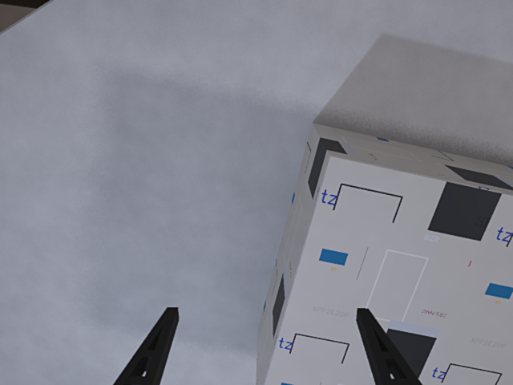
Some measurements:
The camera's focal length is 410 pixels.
Aligning the TCP with the box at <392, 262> requires a shift to the right.
Between the spot at <316, 70> and the spot at <66, 87>, the end-of-arm tool is nearest to the spot at <316, 70>.
Depth aside, aligning with the spot at <222, 146> needs a move of 3.6 centimeters left and 1.1 centimeters up.
